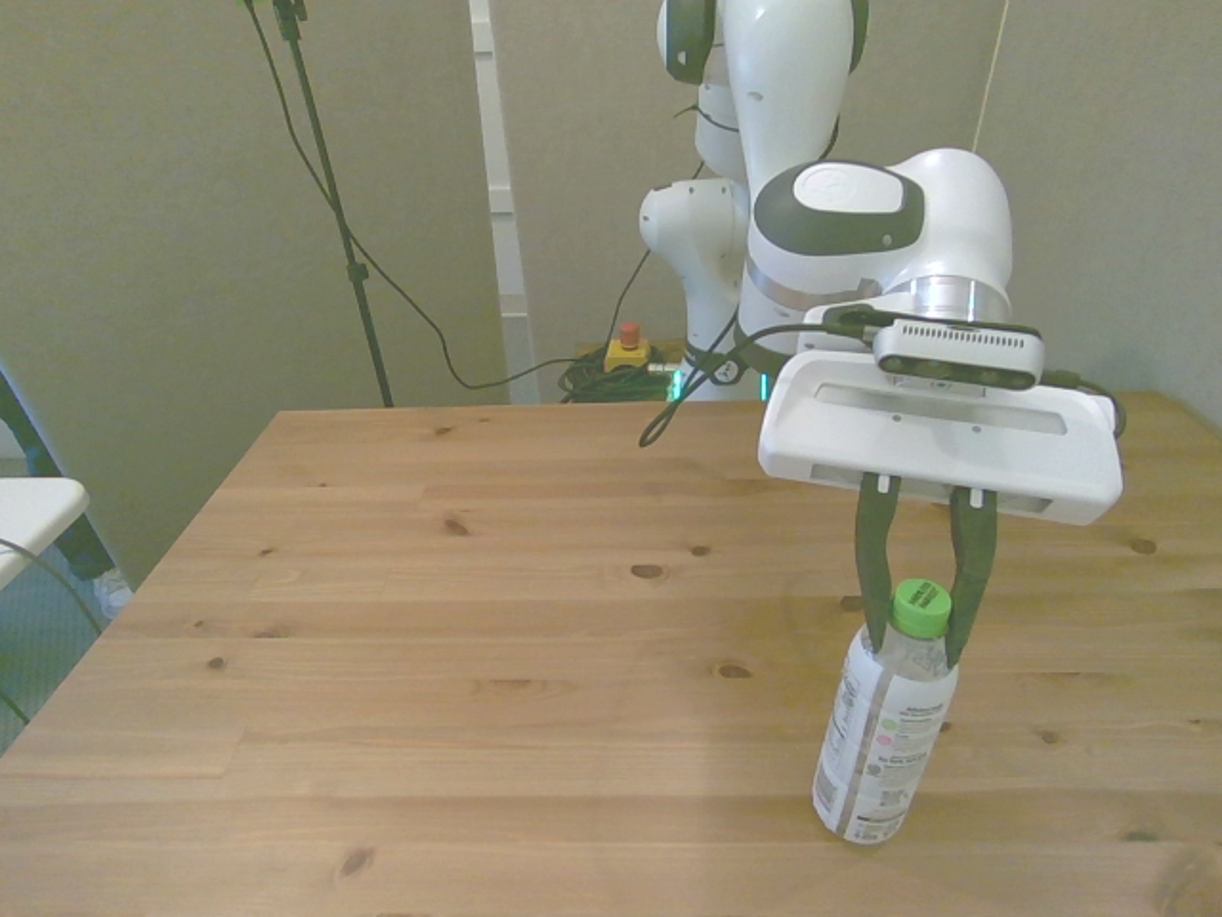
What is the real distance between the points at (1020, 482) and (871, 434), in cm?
8.2
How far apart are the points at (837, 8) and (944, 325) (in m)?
0.311
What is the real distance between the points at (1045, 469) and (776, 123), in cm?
36.9
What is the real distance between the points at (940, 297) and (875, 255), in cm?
5.0
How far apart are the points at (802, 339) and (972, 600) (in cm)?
18.2
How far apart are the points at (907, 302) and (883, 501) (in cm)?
12.5
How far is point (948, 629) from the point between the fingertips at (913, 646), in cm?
2.0
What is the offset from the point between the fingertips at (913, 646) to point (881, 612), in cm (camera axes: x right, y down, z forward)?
-1.7, -1.8, 0.0
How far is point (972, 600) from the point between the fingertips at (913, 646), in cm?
3.9
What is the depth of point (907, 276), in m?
0.468
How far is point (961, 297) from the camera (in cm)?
44.2
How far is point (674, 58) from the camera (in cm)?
76.6
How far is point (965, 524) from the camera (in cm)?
41.1
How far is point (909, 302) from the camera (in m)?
0.451
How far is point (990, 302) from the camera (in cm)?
44.3
